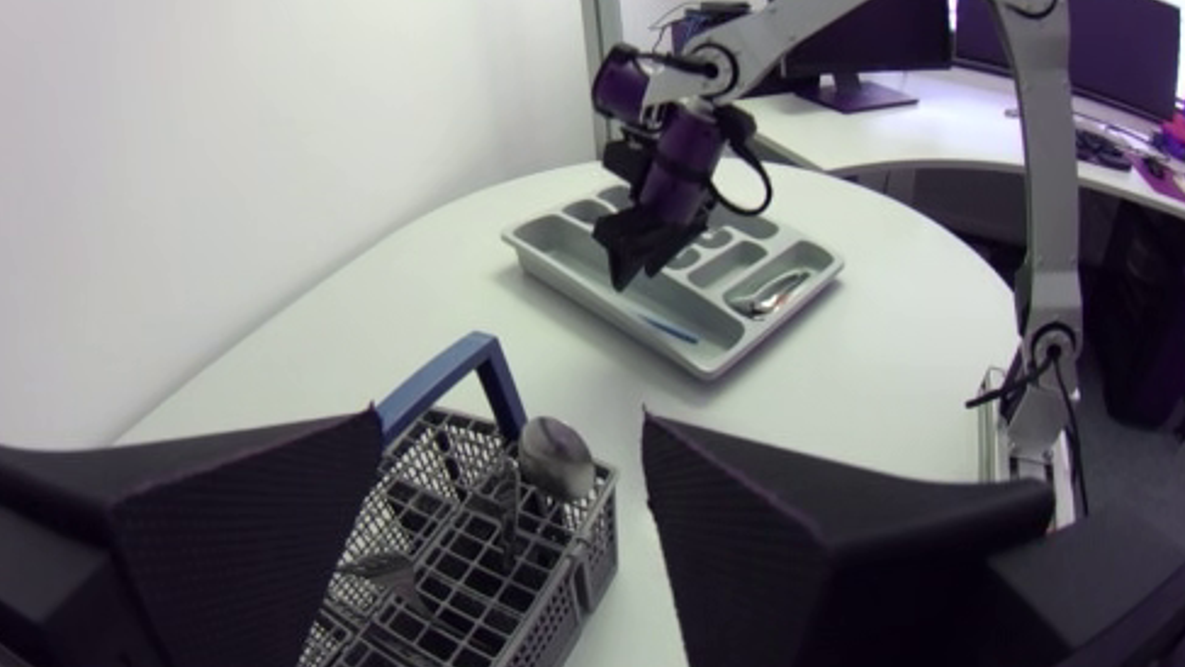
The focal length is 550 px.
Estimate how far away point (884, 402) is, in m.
0.459
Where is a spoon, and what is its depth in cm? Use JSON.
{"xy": [556, 453], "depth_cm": 24.4}
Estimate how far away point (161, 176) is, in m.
0.568
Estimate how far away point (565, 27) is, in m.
1.264
